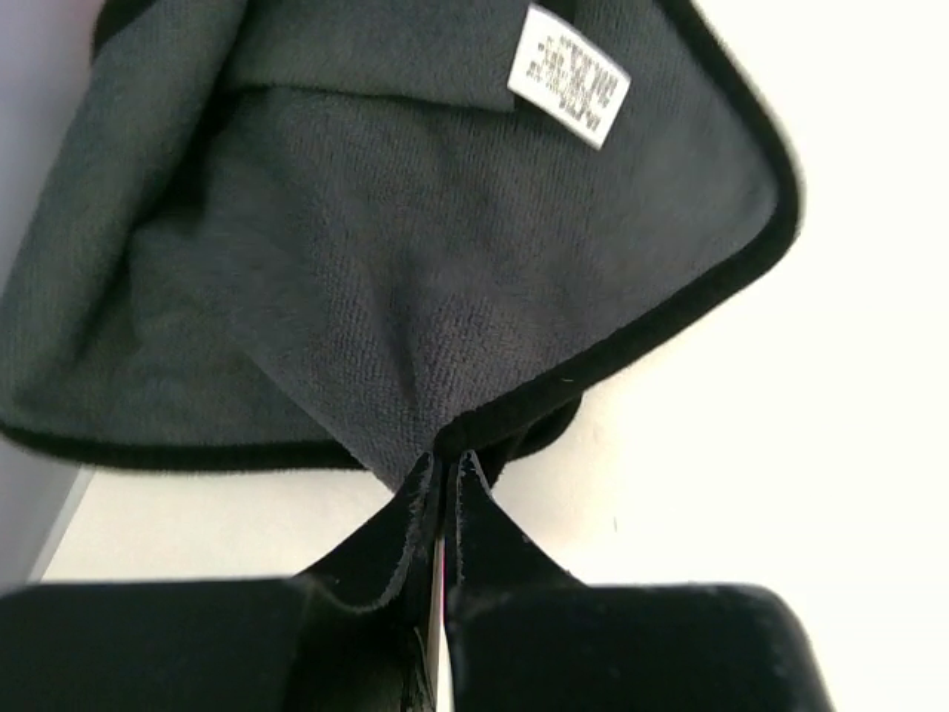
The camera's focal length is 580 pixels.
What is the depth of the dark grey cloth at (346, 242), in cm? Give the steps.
Real size ≈ 22.3 cm
Endpoints: (25, 242), (748, 242)
Apparent size = 748 - 25 = 723 px
Depth = focal length * real size / apparent size = 580 * 22.3 / 723 = 17.9 cm
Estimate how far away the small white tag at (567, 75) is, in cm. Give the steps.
Real size ≈ 3.6 cm
Endpoints: (519, 43), (619, 110)
Apparent size = sqrt((619 - 519)^2 + (110 - 43)^2) = 120 px
Depth = focal length * real size / apparent size = 580 * 3.6 / 120 = 17.4 cm
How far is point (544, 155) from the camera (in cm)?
18.1
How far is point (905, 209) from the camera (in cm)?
18.0
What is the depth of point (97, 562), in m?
0.209
